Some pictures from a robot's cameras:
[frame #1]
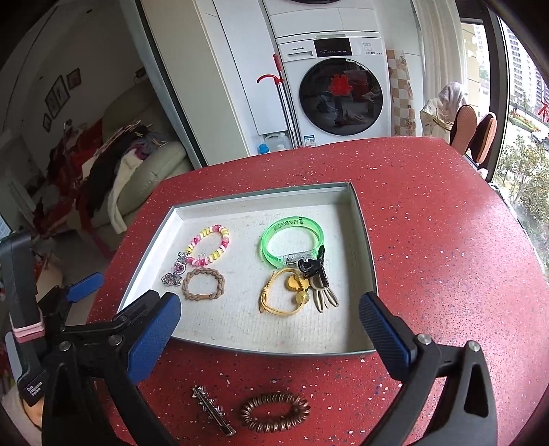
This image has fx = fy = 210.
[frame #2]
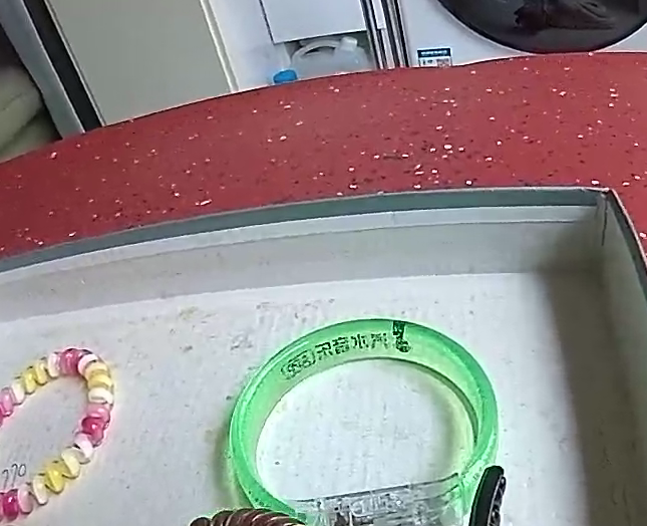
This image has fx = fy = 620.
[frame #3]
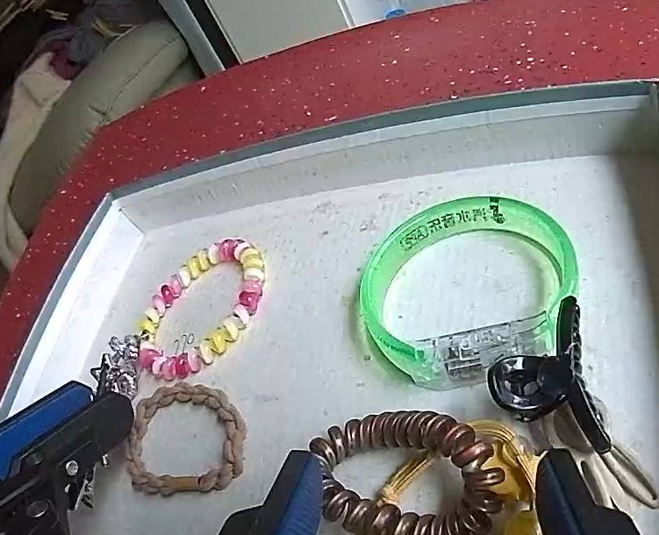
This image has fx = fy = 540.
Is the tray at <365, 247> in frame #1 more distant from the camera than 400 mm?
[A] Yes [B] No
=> B
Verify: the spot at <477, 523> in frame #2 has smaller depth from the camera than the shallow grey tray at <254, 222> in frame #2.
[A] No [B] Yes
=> B
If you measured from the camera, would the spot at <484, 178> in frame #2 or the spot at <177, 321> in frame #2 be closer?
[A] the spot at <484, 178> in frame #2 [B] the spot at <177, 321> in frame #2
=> B
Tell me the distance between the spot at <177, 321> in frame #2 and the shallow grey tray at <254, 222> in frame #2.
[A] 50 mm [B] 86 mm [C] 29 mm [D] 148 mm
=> A
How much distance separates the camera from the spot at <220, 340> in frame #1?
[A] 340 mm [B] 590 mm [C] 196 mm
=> C
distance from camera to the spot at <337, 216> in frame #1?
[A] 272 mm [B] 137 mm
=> A
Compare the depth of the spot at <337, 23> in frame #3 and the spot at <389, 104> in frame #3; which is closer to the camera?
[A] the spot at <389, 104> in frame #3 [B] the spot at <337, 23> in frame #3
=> A
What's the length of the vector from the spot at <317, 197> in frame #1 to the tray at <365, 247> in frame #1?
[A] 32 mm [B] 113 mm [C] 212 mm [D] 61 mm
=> B
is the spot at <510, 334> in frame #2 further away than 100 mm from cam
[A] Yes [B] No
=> A
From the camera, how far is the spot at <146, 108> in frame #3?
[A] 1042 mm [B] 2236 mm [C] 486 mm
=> C
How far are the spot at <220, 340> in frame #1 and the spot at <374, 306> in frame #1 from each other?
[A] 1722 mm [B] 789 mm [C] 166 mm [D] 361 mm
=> C
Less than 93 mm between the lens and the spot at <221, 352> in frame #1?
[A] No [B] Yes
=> A
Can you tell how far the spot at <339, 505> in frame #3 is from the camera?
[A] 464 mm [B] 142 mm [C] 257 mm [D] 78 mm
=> B
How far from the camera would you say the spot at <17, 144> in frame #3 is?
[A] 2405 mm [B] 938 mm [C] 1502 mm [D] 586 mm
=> B
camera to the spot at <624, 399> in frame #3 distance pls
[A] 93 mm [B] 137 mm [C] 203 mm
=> B
